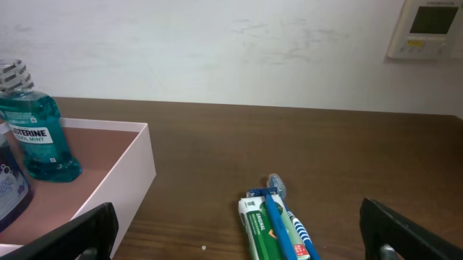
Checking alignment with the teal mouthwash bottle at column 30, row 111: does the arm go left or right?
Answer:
left
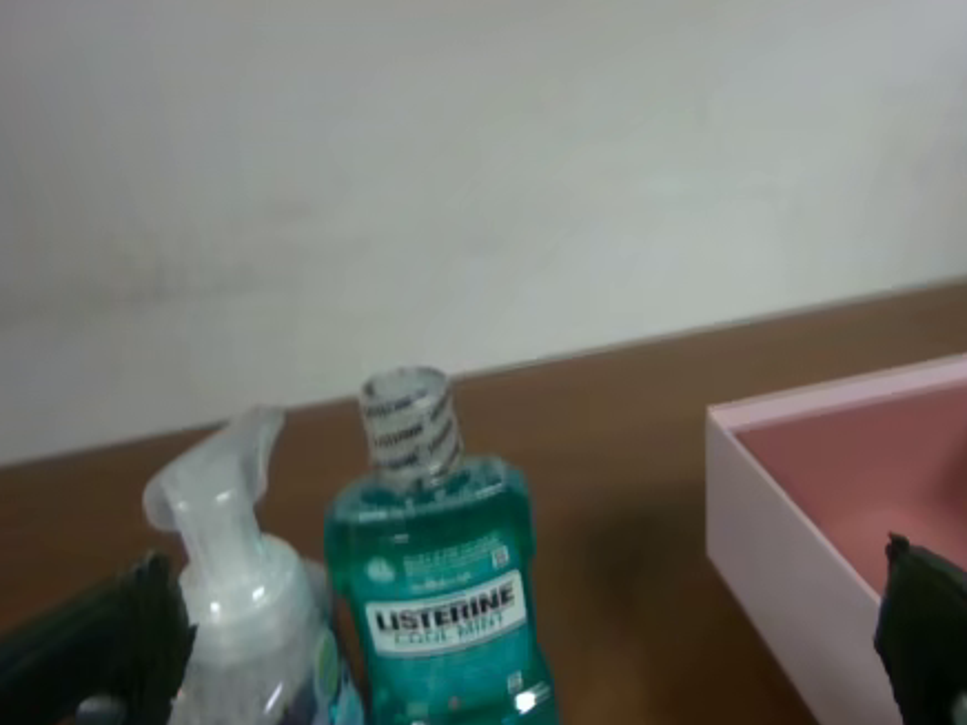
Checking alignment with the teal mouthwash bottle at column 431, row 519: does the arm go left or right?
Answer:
left
